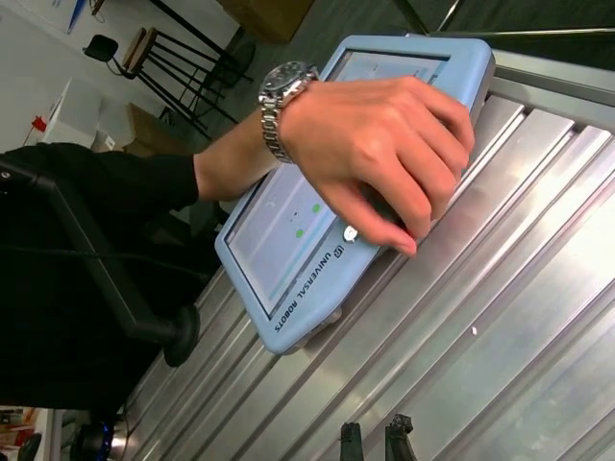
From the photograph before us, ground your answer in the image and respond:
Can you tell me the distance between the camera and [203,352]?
13.25 inches

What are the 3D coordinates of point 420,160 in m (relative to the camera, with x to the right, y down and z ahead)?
(0.042, -0.028, 0.140)

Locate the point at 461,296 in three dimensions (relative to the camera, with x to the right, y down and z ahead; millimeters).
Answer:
(81, 31, 197)

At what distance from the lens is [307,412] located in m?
0.241

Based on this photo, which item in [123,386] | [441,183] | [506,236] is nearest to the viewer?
[441,183]

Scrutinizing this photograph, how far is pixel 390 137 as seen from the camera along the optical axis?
0.138 metres

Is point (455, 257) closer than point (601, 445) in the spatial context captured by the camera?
No

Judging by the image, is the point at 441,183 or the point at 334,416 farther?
the point at 334,416

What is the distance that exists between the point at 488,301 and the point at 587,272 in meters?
0.043

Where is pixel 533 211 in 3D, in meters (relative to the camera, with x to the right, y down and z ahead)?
(0.111, -0.012, 0.185)

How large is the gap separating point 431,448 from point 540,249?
108 mm

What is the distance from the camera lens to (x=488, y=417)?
0.172 meters

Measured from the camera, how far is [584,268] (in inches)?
6.51

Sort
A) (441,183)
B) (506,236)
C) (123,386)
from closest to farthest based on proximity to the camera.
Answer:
(441,183)
(506,236)
(123,386)

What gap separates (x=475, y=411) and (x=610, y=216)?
0.106 m

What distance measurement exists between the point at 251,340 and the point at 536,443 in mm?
204

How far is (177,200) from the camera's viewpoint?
1.256ft

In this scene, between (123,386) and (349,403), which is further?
(123,386)

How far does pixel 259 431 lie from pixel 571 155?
25.1 cm

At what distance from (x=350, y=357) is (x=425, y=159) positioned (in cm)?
13.6

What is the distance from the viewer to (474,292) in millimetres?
193

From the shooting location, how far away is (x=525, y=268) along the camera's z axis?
0.181 m

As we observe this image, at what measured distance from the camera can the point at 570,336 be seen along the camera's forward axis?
16.2 centimetres
